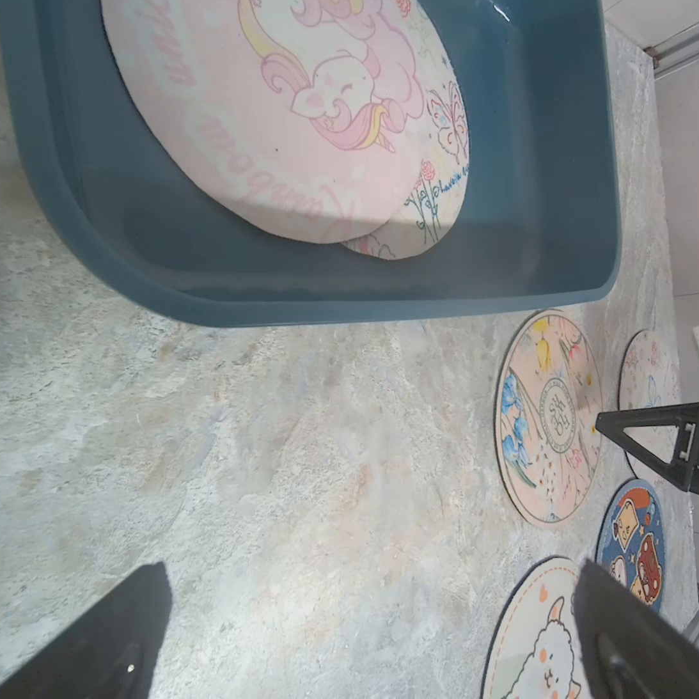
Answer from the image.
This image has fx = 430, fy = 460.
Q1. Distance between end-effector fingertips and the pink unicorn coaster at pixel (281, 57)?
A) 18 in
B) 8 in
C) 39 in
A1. B)

